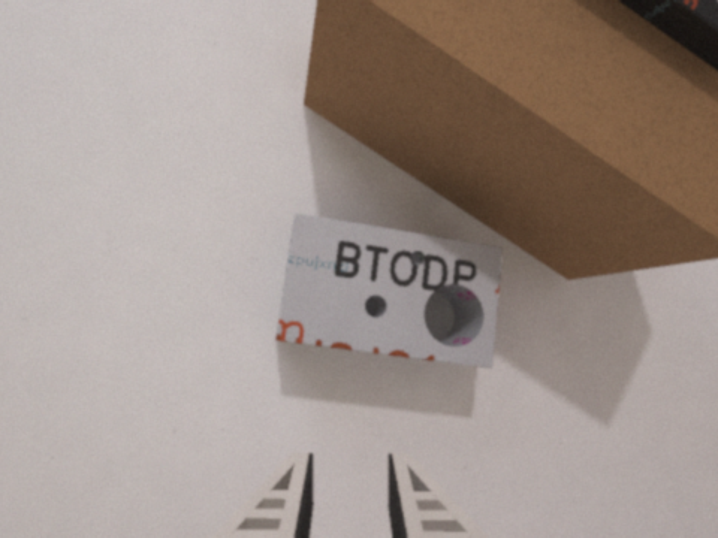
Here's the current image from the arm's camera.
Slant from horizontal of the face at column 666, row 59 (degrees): 0
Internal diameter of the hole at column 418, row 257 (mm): 5
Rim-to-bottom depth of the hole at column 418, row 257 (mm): 5
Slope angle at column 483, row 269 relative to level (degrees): 0
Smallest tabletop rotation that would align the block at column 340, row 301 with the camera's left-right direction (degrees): 7
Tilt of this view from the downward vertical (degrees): 12
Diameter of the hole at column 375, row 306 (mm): 8
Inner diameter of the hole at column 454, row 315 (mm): 22
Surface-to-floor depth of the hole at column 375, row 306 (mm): 12
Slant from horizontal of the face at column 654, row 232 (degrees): 90
